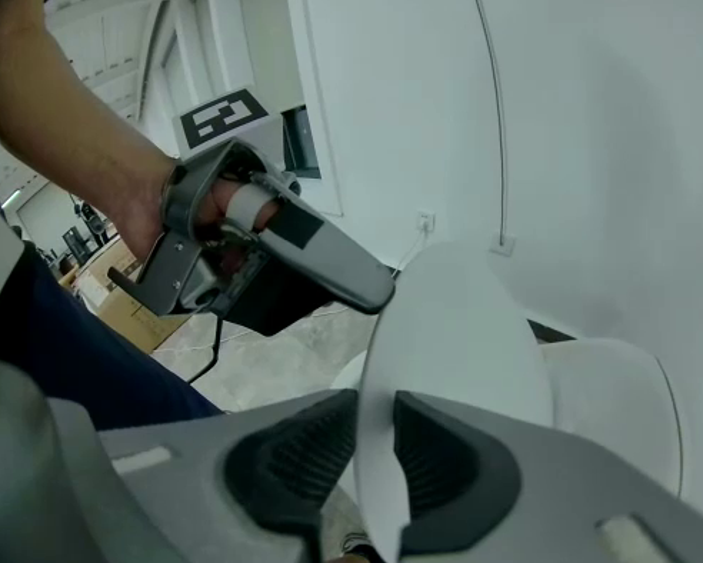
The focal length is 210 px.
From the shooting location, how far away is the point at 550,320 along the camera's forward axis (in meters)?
0.732

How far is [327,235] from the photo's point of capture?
0.108 meters

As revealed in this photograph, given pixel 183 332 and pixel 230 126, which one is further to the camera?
pixel 183 332

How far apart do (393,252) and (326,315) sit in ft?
1.657

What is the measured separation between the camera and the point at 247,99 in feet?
0.368

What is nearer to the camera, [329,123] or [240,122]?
[240,122]

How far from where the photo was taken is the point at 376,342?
0.120m

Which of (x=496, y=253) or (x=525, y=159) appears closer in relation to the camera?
(x=525, y=159)

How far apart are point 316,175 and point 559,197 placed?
1.628 metres

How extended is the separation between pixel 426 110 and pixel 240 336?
4.555ft

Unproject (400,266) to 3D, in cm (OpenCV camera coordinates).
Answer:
(27.8, -8.6, 119.8)

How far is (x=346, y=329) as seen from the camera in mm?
1077

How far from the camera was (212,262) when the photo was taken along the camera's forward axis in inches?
4.75

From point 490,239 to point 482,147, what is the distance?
35.6 centimetres

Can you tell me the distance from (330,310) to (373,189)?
67.6cm

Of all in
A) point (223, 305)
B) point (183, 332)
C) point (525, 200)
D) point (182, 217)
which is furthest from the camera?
point (183, 332)

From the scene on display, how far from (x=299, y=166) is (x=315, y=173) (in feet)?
0.936

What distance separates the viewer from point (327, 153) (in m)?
1.038

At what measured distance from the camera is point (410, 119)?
0.689m

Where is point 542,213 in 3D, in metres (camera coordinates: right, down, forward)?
(0.650, -0.240, 0.562)

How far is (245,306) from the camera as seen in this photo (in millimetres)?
146

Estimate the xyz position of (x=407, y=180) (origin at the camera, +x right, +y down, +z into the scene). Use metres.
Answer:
(0.236, -0.437, 0.863)

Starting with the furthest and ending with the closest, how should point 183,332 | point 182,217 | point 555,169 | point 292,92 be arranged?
point 183,332, point 292,92, point 555,169, point 182,217
